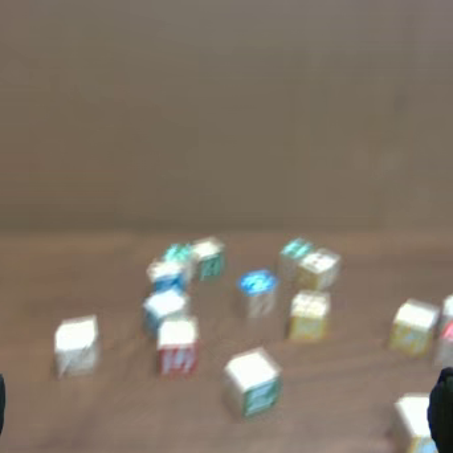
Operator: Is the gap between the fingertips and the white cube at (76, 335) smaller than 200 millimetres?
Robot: no
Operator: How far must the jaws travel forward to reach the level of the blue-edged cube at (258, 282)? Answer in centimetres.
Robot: 30.7
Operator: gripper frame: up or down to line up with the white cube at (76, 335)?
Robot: down
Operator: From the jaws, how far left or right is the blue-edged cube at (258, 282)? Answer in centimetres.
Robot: right by 6.0
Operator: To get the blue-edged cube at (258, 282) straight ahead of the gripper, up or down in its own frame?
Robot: down
